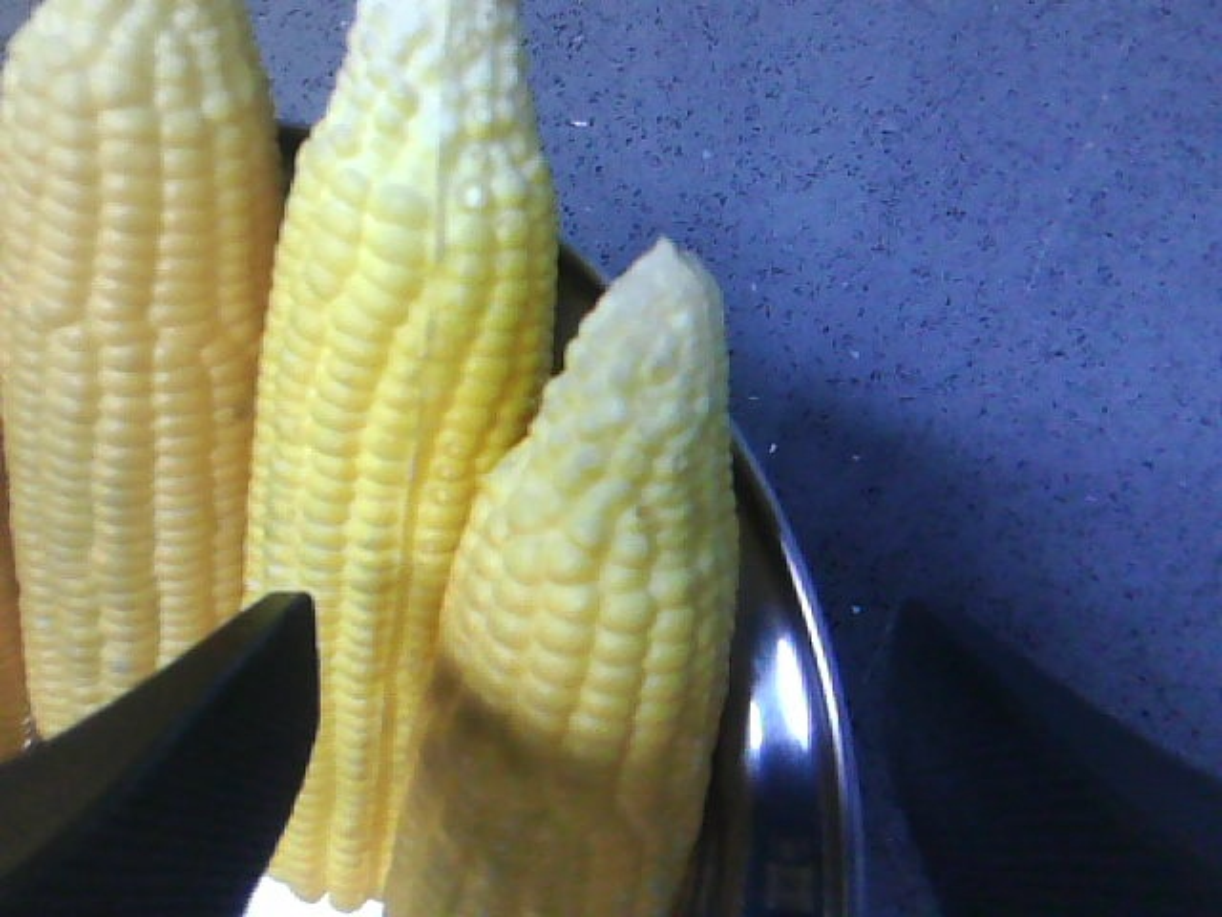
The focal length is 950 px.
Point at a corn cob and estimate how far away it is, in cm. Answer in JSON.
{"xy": [562, 749], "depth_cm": 12.8}
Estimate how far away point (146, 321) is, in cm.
14.1
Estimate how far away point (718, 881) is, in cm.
14.5
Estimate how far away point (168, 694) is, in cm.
9.0
